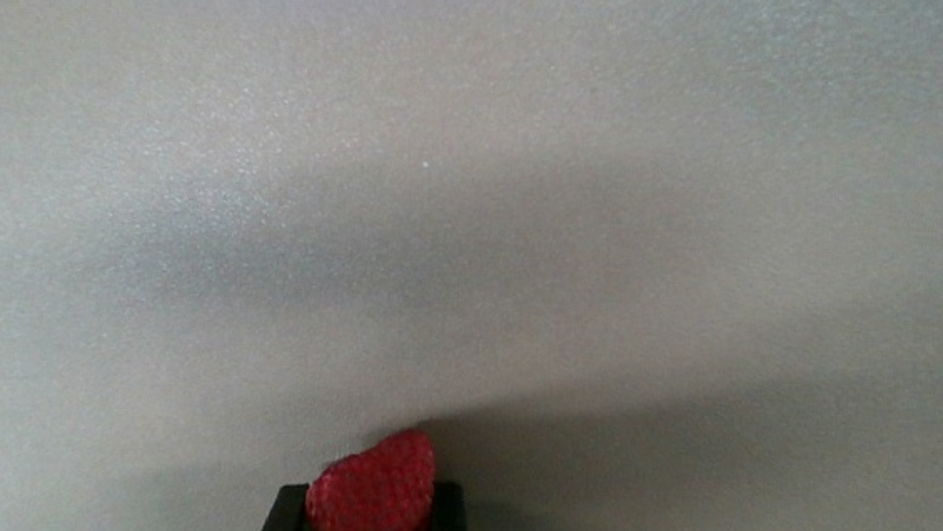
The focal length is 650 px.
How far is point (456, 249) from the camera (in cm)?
13.9
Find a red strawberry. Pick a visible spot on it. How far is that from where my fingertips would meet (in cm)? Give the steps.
Where the fingertips would meet: at (370, 518), depth ≈ 16.4 cm
Red strawberry: at (369, 501), depth ≈ 13.6 cm
Forward = object depth - fingertip depth = 13.6 - 16.4 = -2.8 cm
Right of the fingertips ≈ 0.2 cm
Down from the fingertips ≈ -1.4 cm
Distance = √(forward² + right² + down²) = √((-2.8)² + 0.2² + (-1.4)²) = 3.1 cm
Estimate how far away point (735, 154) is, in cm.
12.0
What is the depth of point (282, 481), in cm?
16.8
